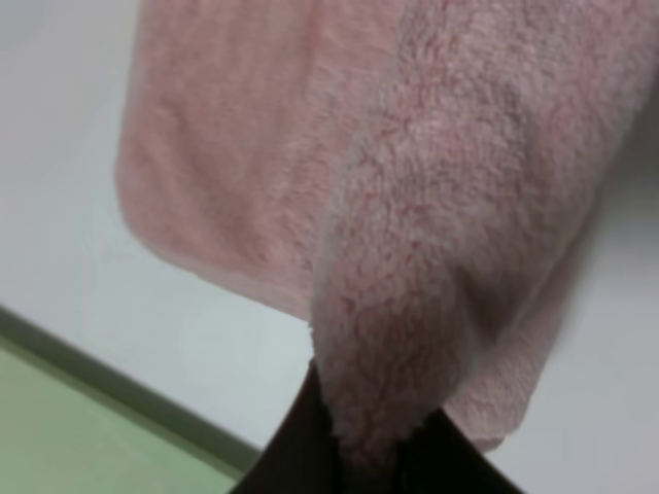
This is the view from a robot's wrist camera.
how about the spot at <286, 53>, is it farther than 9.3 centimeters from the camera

yes

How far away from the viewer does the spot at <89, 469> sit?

approx. 26.7 centimeters

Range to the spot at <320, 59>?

approx. 20.4 centimeters

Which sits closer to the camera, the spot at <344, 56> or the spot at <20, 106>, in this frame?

the spot at <344, 56>

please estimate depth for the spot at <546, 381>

approx. 22.0 centimeters

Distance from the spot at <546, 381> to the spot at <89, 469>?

approx. 19.0 centimeters

